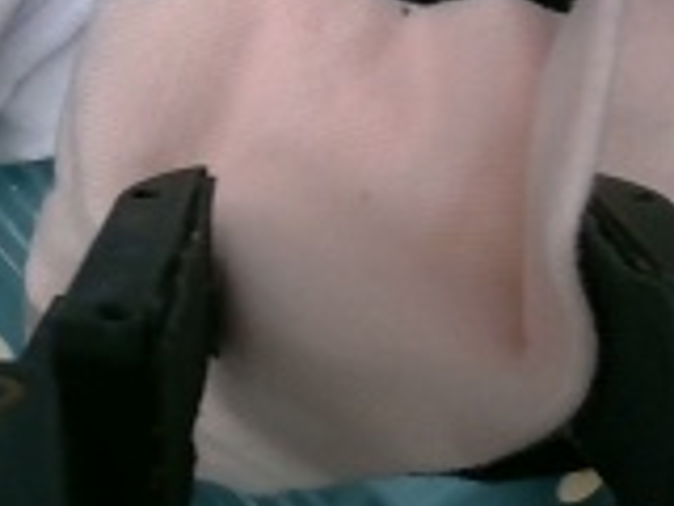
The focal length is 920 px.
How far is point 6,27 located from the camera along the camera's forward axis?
0.131 m

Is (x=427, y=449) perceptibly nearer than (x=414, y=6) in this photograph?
Yes

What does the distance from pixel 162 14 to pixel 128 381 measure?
4.7cm

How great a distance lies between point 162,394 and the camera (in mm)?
74

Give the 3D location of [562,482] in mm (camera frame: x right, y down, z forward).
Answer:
(35, 36, 149)

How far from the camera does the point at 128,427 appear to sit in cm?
7.4

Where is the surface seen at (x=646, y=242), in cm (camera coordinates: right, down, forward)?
(2.8, -0.1, 8.5)

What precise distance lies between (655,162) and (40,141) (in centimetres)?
9.5

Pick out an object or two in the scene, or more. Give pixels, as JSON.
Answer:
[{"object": "pink sock", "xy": [368, 250]}]

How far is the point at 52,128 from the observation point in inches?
5.79

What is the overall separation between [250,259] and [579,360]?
0.036 metres

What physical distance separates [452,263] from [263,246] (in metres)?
0.020

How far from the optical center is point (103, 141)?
10.6 centimetres

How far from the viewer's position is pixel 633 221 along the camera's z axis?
0.089m

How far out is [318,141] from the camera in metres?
0.102

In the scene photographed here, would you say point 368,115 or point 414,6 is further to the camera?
point 414,6

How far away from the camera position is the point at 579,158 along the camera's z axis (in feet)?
0.296
